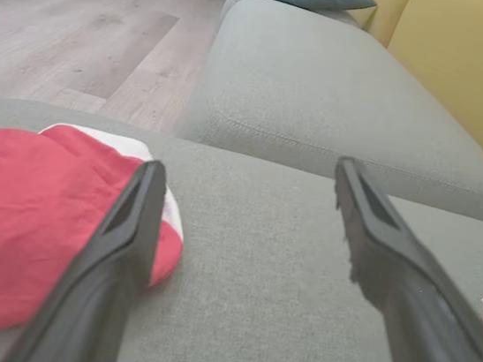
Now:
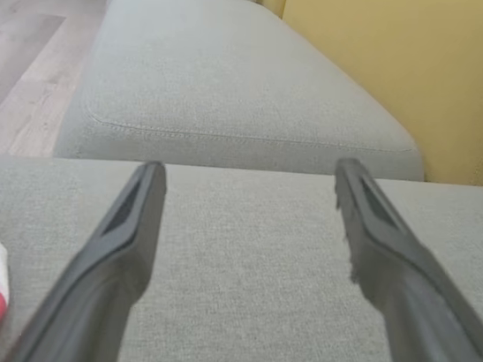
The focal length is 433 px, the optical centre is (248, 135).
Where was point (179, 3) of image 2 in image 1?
[294, 21]
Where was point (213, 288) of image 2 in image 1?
[335, 274]
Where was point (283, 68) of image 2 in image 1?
[390, 98]
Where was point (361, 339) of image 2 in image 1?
hidden
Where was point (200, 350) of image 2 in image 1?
[326, 319]
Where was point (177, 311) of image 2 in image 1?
[306, 285]
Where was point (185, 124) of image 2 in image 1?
[299, 134]
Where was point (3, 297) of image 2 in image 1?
[180, 240]
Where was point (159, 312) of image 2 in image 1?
[292, 282]
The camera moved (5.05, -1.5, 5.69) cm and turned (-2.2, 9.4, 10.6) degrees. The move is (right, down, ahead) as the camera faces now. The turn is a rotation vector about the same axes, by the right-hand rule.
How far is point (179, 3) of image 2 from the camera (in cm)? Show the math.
Same point in image 1: (294, 21)
Lens distortion: small
With the camera's turn undone = (294, 21) rotated by (2.2, -9.4, -10.6) degrees = (200, 3)
Parallax in x = 200 - 179 = 21 px
Pixels from centre = 200 - 248 = -48 px
Depth = (focal length * move right - pixels from centre * move ahead) / parallax = (433 * 5.05 - (-48) * 5.69) / 21 = (2186.65 - (-273.12)) / 21 = 2459.77 / 21 = 117.1 cm
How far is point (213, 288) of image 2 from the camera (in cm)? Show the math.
Same point in image 1: (335, 274)
Lens distortion: small
With the camera's turn undone = (335, 274) rotated by (2.2, -9.4, -10.6) degrees = (284, 242)
Parallax in x = 284 - 213 = 71 px
Pixels from centre = 284 - 248 = 36 px
Depth = (focal length * move right - pixels from centre * move ahead) / parallax = (433 * 5.05 - 36 * 5.69) / 71 = (2186.65 - 204.84) / 71 = 1981.81 / 71 = 27.9 cm
